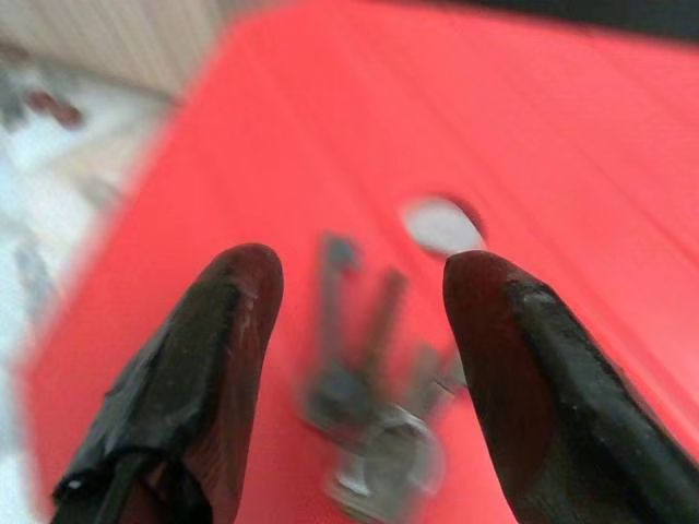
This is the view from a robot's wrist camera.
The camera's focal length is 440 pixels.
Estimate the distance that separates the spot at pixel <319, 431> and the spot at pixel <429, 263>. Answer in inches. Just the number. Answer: 2.8
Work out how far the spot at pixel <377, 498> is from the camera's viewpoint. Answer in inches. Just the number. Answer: 4.5
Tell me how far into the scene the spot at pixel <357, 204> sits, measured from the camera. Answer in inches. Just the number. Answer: 6.9
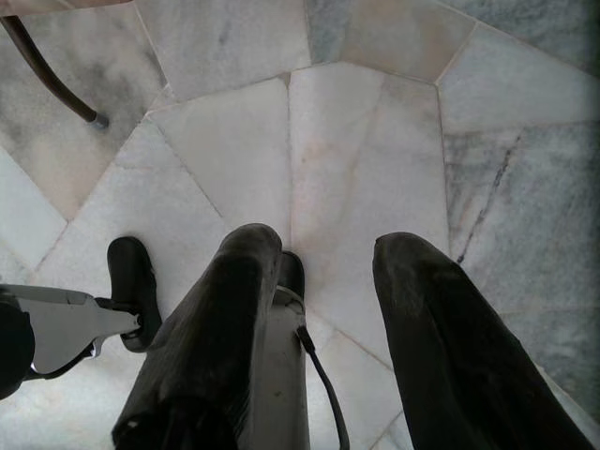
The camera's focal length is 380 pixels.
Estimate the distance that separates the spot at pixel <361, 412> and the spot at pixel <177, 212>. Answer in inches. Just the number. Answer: 18.3
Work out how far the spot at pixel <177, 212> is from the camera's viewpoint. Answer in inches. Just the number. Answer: 25.8
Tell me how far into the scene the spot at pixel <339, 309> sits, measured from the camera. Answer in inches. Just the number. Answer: 25.2
